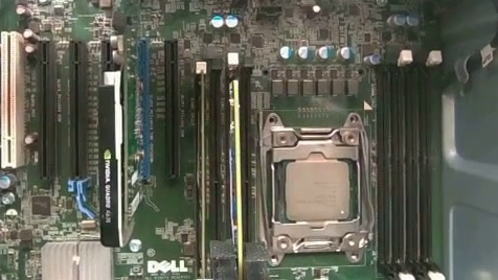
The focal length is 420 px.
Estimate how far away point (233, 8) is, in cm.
28.0
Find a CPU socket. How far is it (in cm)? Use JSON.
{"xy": [317, 195], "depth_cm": 27.5}
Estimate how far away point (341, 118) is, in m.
0.284
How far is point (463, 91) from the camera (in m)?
0.272
